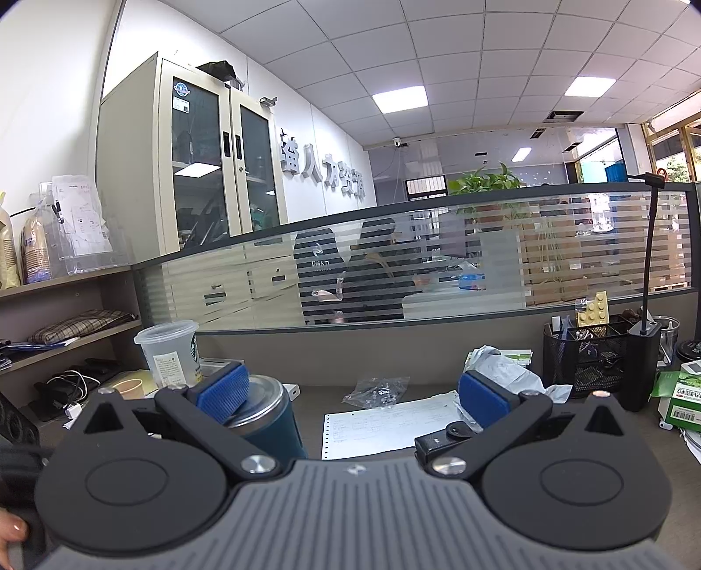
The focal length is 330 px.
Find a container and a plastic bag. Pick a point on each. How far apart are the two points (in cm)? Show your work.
Container: at (169, 345), depth ~ 59.4 cm
Plastic bag: at (373, 393), depth ~ 56.6 cm
Offset across the image ~ 42.4 cm
Depth offset = 59.4 - 56.6 = 2.8 cm
Total distance = sqrt(offset across the image**2 + depth offset**2) = sqrt(42.4**2 + 2.8**2) = 42.5 cm
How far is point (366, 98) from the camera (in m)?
3.078
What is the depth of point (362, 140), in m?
4.449
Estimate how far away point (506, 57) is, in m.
2.149
